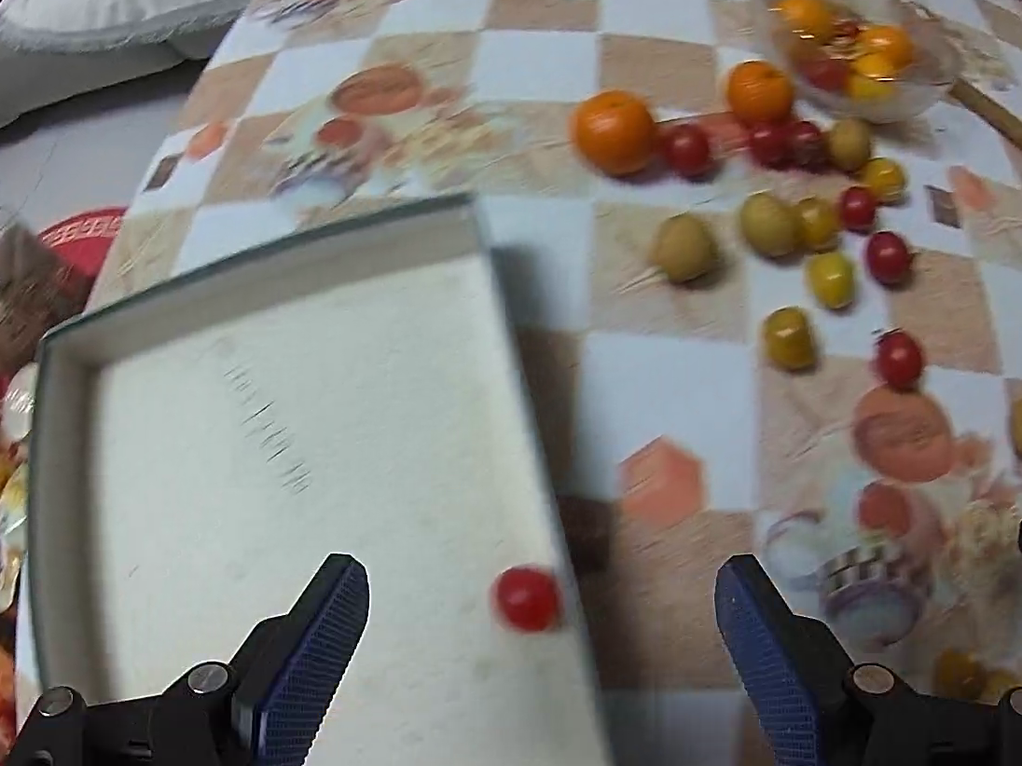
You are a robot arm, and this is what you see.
What's nearer the camera in this picture, the red cherry tomato seen at (527, 599) or the wooden stick?
red cherry tomato
Tell me how wide the red cherry tomato seen at (527, 599) is. (Unit: m) Round it.
0.02
Tell me how far it is between the wooden stick seen at (967, 95) and the red cherry tomato seen at (527, 599). (Unit: m) Round it.
0.39
